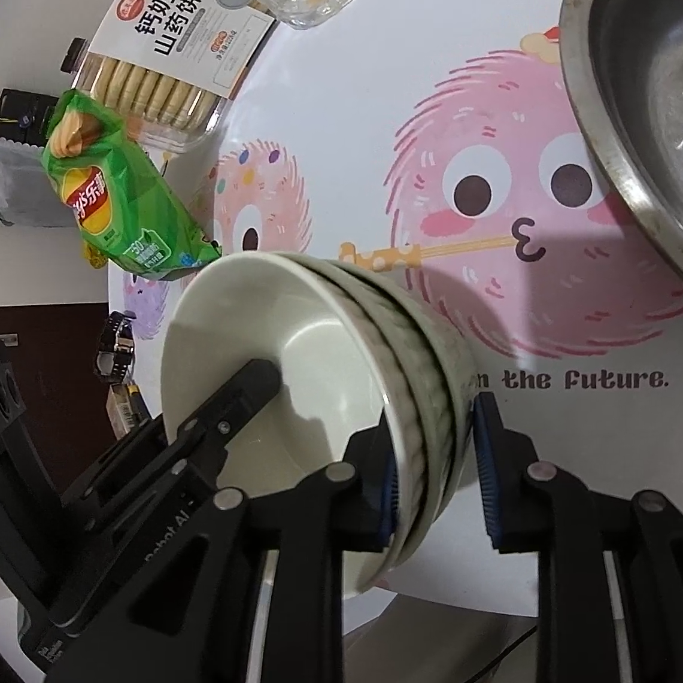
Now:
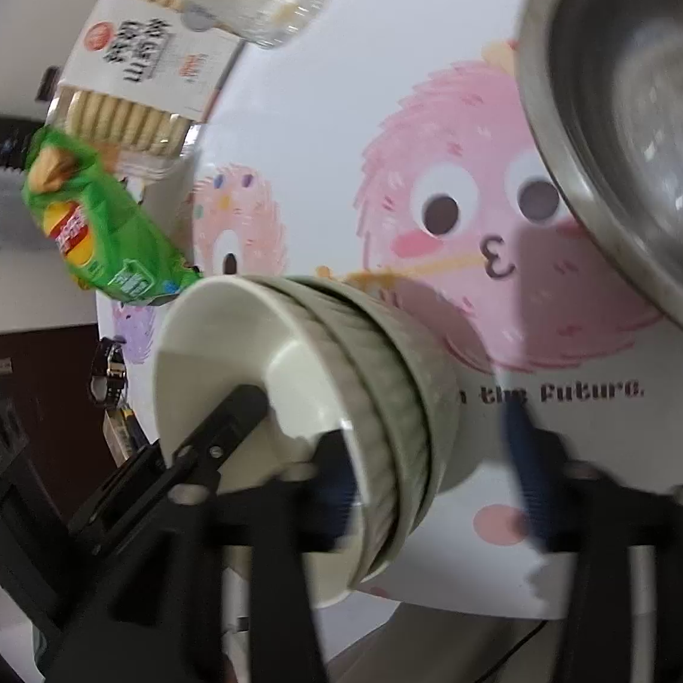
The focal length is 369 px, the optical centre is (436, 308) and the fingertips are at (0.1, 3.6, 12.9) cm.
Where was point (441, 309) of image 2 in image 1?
[469, 289]
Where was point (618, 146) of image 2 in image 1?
[652, 137]
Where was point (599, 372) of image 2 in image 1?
[624, 361]
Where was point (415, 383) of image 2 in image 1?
[440, 366]
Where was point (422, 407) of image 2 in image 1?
[447, 391]
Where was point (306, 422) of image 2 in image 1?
[321, 402]
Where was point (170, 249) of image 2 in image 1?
[189, 222]
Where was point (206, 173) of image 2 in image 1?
[230, 149]
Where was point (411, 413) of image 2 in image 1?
[439, 397]
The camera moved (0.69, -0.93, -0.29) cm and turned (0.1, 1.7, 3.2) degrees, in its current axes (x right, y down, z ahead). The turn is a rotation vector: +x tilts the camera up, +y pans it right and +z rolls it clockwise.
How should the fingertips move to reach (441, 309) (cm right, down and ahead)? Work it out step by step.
In image 1: (469, 289)
Lens distortion: small
Without the rotation = (469, 289) rotated by (-0.1, -1.7, -3.2) degrees = (457, 288)
Disparity in y = 288 - 309 = -21 px
Pixels from centre = 288 - 308 = -20 px
Depth = (focal length * move down - pixels from centre * move ahead) / disparity = (369 * (-0.93) - (-20) * (-0.29)) / (-21) = (-343.17 - 5.8) / (-21) = -348.97 / (-21) = 16.6 cm
Right of the camera = (x - centre x) * depth / focal length = (441 - 436) * 16.6 / 369 = 0.2 cm
Down from the camera = (y - centre y) * depth / focal length = (309 - 308) * 16.6 / 369 = 0.0 cm
From the fingertips = (right, down, depth) - fingertips = (0.2, 0.0, 16.6) - (0.1, 3.6, 12.9) = (0.1, -3.6, 3.7) cm
Between the fingers? no
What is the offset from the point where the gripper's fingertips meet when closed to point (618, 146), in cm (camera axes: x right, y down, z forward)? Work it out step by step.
In image 1: (652, 137)
Lens distortion: too large to triangulate
Estimated depth ≈ 12.7 cm
Right of the camera ≈ 7.4 cm
Down from the camera ≈ -6.6 cm
From the fingertips = (right, down, depth) - fingertips = (7.4, -6.6, 12.7) - (0.1, 3.6, 12.9) = (7.3, -10.2, -0.2) cm
Between the fingers? no
